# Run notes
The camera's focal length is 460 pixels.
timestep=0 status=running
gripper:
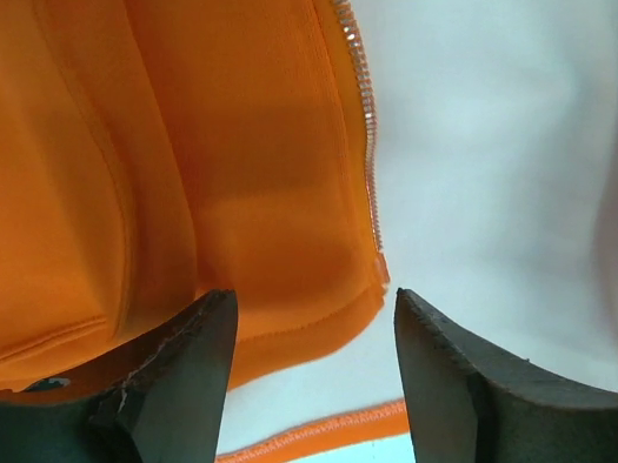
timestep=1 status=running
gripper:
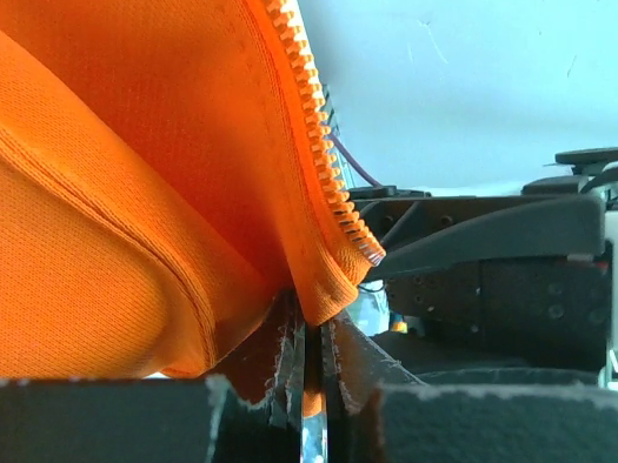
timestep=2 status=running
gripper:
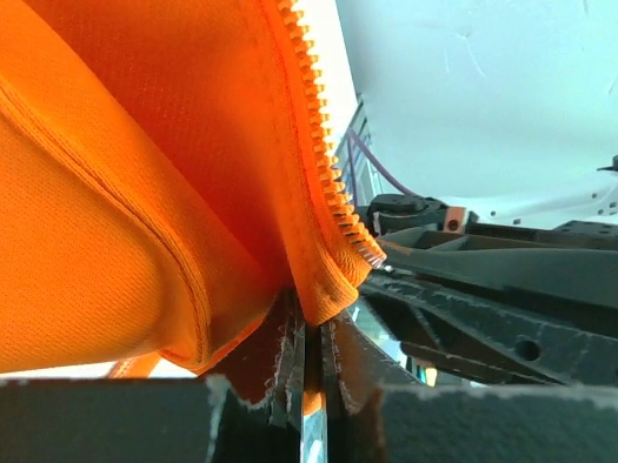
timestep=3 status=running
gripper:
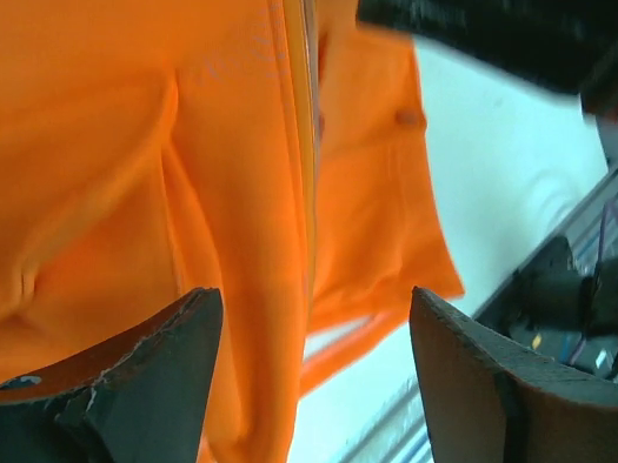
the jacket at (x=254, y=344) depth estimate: 19.8cm.
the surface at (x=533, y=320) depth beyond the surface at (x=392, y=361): 10.2cm.
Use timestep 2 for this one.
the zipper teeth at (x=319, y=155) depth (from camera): 10.8cm.
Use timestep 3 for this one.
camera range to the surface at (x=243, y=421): 20.6cm.
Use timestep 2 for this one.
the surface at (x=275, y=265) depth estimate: 13.4cm.
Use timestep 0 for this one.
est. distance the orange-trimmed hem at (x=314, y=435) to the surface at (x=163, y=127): 16.6cm.
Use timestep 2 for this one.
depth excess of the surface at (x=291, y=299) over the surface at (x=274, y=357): 3.8cm.
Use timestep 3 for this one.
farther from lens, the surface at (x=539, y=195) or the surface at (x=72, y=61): The surface at (x=539, y=195).
